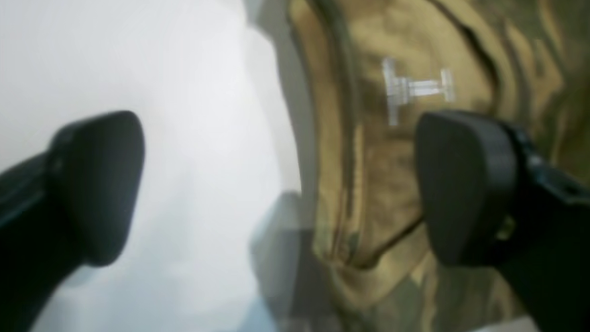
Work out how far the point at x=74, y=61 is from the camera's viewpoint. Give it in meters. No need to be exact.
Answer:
I'd say 0.15 m.
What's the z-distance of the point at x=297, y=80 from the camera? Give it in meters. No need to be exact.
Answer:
That's 0.17 m.
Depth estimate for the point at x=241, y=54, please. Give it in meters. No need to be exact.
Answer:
About 0.16 m from the camera.
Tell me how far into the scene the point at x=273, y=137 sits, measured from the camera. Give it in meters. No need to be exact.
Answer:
It's 0.17 m away.
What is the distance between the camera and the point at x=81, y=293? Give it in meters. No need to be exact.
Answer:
The camera is 0.14 m from the point at x=81, y=293.
